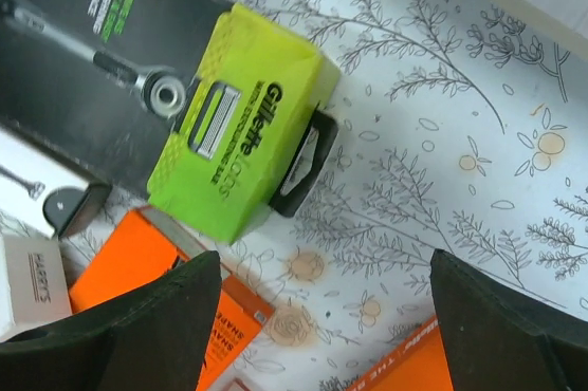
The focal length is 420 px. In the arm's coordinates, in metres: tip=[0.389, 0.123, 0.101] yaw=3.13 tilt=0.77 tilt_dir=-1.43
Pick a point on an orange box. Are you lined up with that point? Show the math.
Orange box: at (149, 244)
Going straight down, the gripper lands at: (349, 223)
Error right in the image ≈ -0.109 m
Error up in the image ≈ -0.011 m
Image right, in the arm's axes = (cos(yaw), sin(yaw)) = (cos(3.13), sin(3.13)) = (-1.000, 0.012)
Image up, in the arm's axes = (-sin(yaw), cos(yaw)) = (-0.012, -1.000)
Move = error right × image right + error up × image up = -0.109 × (-1.000, 0.012) + (-0.011) × (-0.012, -1.000) = (0.109, 0.010) m
Target = tip + move = (0.389, 0.123) + (0.109, 0.010) = (0.498, 0.133) m
Distance to move = √(0.109² + 0.010²) = 0.109 m
Lined up (within 0.02 m)? 0.109 ≥ 0.02, so no
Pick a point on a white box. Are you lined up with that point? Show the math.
White box: at (43, 189)
Going straight down, the gripper lands at: (349, 223)
Error right in the image ≈ -0.139 m
Error up in the image ≈ 0.021 m
Image right, in the arm's axes = (cos(yaw), sin(yaw)) = (cos(3.13), sin(3.13)) = (-1.000, 0.012)
Image up, in the arm's axes = (-sin(yaw), cos(yaw)) = (-0.012, -1.000)
Move = error right × image right + error up × image up = -0.139 × (-1.000, 0.012) + 0.021 × (-0.012, -1.000) = (0.139, -0.023) m
Target = tip + move = (0.389, 0.123) + (0.139, -0.023) = (0.528, 0.100) m
Distance to move = √(0.139² + (-0.023)²) = 0.141 m
Lined up (within 0.02 m)? 0.141 ≥ 0.02, so no
